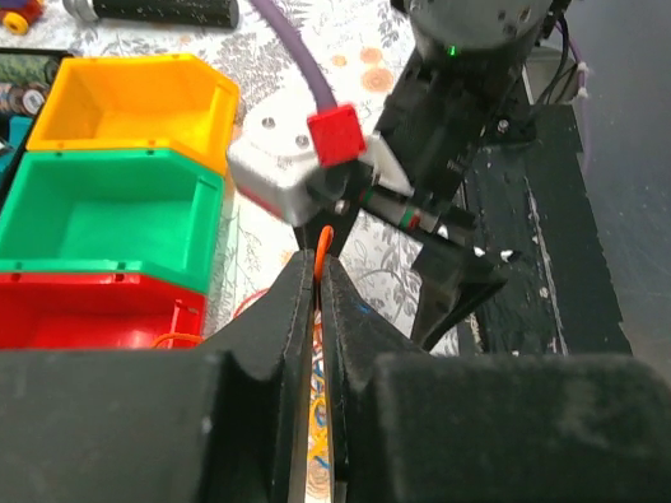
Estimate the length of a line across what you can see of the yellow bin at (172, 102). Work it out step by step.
Real span ≈ 18.4 cm
Edge pixels: (50, 95), (233, 118)
Span in pixels = √((233 - 50)² + (118 - 95)²) = 184 px
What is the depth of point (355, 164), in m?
0.195
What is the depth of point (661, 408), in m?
0.032
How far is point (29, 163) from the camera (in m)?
0.458
